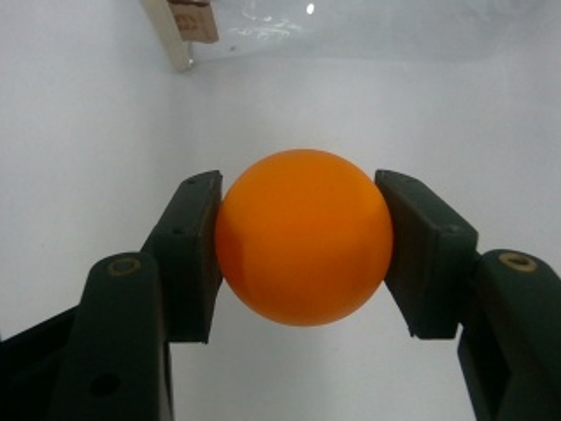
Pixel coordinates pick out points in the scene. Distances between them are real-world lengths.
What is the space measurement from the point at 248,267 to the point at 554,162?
0.627 feet

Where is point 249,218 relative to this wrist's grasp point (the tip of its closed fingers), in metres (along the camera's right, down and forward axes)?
(-0.013, -0.007, -0.026)

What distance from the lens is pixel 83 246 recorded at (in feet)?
0.715

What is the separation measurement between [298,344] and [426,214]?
0.149 m

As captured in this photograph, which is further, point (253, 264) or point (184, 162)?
point (184, 162)

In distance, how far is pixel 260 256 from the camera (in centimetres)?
8.5

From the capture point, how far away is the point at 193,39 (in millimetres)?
181

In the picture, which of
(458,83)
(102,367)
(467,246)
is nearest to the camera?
(102,367)

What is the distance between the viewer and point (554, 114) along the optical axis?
199 mm

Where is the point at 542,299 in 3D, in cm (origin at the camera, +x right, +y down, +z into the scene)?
(4.3, 1.5, 6.3)

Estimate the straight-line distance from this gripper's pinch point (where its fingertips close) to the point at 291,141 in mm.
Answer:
107

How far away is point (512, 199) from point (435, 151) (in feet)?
0.153

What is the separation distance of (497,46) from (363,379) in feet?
0.625

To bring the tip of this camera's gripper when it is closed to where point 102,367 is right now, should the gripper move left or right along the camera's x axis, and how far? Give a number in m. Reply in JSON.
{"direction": "left", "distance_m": 0.030}

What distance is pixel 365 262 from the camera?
0.085 m

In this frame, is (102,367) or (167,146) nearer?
(102,367)

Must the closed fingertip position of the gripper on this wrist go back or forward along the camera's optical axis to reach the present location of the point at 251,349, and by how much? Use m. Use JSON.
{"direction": "forward", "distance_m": 0.099}

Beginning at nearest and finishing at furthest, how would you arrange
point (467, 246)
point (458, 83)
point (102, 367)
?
point (102, 367) → point (467, 246) → point (458, 83)

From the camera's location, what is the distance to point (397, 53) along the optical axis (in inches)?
8.04

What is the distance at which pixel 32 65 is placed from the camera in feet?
0.718

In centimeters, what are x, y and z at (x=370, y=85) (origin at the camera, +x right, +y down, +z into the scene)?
(4.8, -6.7, 20.6)

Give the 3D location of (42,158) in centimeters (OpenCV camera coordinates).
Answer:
(-14.0, -3.0, 21.9)

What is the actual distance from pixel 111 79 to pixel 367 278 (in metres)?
0.196

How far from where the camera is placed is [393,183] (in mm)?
100

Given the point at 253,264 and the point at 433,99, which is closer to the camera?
the point at 253,264

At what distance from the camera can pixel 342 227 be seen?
84mm

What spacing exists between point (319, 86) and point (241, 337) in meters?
0.145
